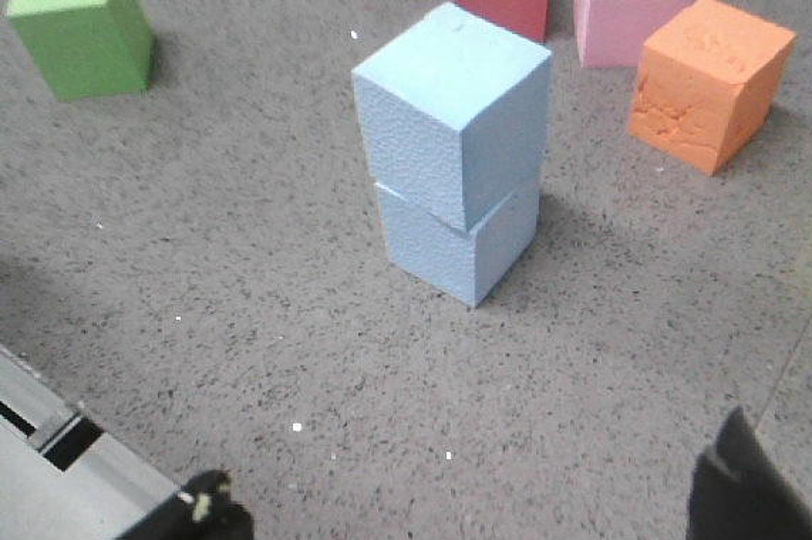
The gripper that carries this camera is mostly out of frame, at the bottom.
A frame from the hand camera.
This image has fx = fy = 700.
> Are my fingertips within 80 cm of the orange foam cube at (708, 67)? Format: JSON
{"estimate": true}
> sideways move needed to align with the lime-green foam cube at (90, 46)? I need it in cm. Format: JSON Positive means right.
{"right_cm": -23.0}
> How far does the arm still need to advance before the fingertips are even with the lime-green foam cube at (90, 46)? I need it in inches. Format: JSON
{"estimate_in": 14.7}
